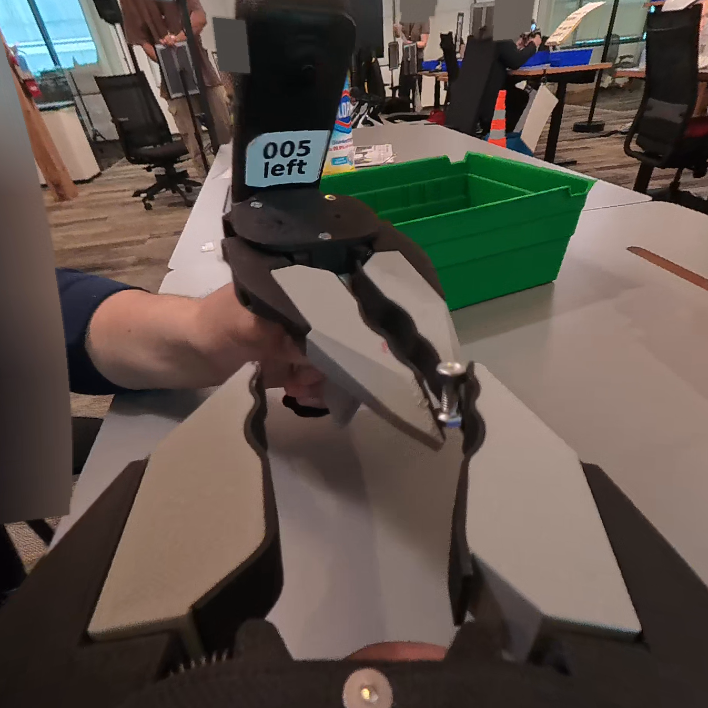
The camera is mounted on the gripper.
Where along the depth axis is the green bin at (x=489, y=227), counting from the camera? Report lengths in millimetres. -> Approx. 397 mm.
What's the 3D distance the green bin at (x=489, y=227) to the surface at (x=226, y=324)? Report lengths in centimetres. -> Approx. 25.9 cm.
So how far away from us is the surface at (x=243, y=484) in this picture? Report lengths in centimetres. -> Approx. 8.2 cm.
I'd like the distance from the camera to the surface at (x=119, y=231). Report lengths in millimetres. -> Approx. 3684 mm.
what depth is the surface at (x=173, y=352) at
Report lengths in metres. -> Approx. 0.312 m.
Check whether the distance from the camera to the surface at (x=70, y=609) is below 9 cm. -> Yes.
